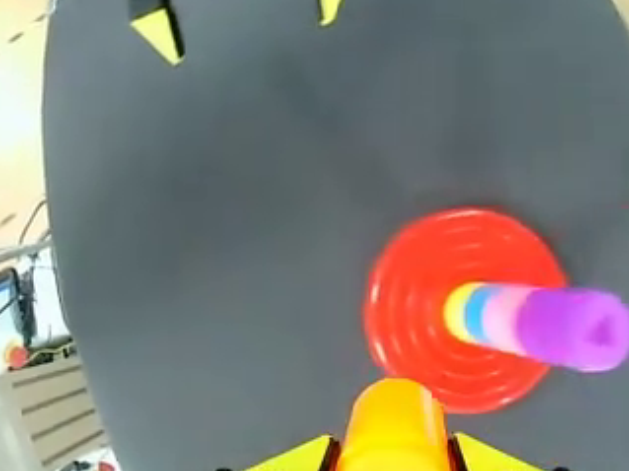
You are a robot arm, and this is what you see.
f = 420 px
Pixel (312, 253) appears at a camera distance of 35 cm.
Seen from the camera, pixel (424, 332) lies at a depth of 31 cm.
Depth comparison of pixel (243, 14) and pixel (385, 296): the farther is pixel (243, 14).
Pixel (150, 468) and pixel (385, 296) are 29 cm apart.
